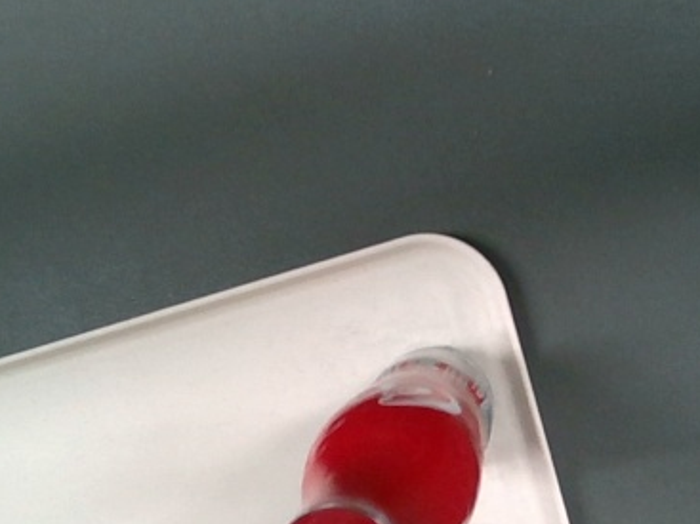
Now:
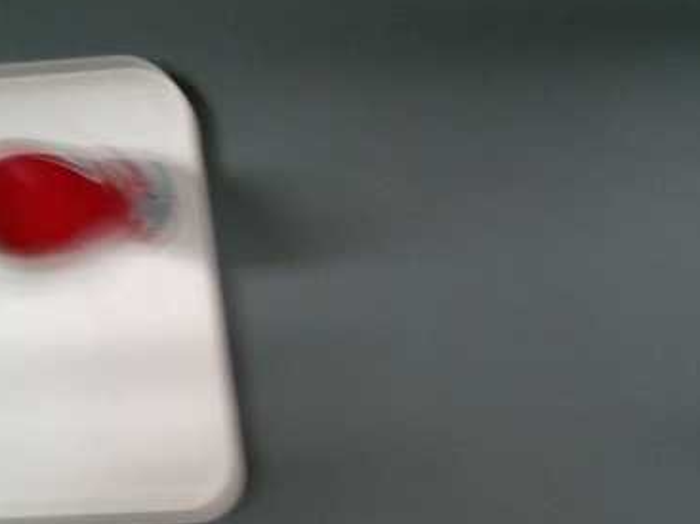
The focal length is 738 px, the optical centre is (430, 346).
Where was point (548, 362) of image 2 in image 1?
out of view
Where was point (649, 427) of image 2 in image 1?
out of view
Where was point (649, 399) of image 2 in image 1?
out of view
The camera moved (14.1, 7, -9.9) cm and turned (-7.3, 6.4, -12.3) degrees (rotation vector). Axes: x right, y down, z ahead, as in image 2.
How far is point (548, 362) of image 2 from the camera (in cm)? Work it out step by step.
Same point in image 1: out of view, so can't triangulate
Depth ≈ 43.4 cm
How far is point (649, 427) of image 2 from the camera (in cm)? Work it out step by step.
Same point in image 1: out of view, so can't triangulate
Depth ≈ 44.2 cm
